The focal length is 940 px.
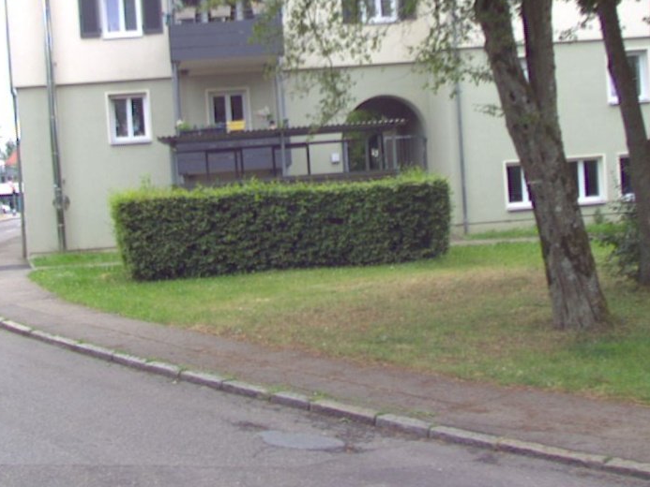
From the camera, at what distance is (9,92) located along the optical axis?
86.0 ft

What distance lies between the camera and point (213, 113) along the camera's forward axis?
27.2 meters

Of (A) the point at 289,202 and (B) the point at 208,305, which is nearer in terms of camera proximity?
(B) the point at 208,305

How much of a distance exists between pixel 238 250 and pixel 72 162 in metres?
10.7

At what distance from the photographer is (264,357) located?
10353 millimetres

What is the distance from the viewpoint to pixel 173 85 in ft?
87.9

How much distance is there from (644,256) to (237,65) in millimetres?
15711

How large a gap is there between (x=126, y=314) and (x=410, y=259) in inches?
241

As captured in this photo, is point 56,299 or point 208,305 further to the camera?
point 56,299

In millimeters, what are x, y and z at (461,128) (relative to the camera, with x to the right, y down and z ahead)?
(3652, -3052, 25891)

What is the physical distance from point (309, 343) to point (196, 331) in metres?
2.03

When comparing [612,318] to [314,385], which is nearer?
[314,385]

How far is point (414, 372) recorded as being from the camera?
918 cm

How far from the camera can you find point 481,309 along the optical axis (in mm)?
12587

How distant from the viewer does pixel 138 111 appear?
29.7 meters

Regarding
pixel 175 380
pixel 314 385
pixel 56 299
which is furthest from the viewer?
pixel 56 299

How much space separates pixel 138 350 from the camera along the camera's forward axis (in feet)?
36.2

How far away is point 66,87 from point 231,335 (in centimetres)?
1673

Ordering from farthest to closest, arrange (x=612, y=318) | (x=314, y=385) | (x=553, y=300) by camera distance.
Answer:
(x=553, y=300) > (x=612, y=318) > (x=314, y=385)

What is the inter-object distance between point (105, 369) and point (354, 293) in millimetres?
5596

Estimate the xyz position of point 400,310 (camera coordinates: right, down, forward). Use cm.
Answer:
(100, 88, 1279)

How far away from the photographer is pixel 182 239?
17502 millimetres

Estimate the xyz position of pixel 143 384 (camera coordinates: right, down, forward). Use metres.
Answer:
(-1.88, 1.41, 9.49)
